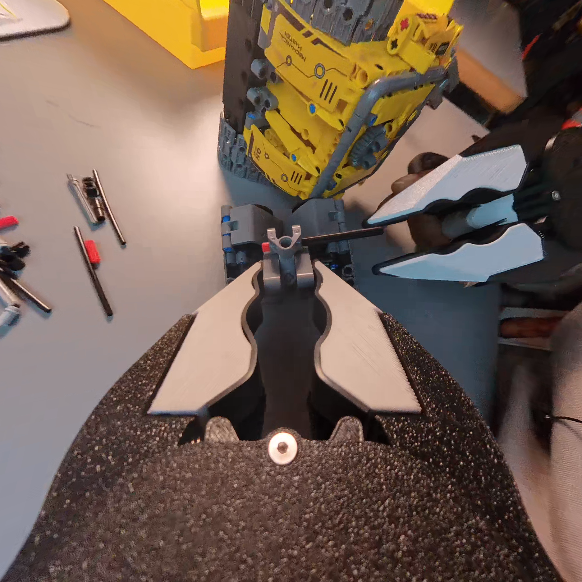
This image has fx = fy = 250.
Q: What's nearer the camera in this picture, the surface at (288,418) or the surface at (251,503)?
A: surface at (251,503)
Q: What's nearer the camera in this picture, the surface at (469,483) or the surface at (506,212)?
A: surface at (469,483)
Q: What's nearer the camera in this picture, the surface at (512,426) or the surface at (397,49)?
A: surface at (397,49)
Q: depth of the surface at (135,137)
(Unit: mm)
A: 208
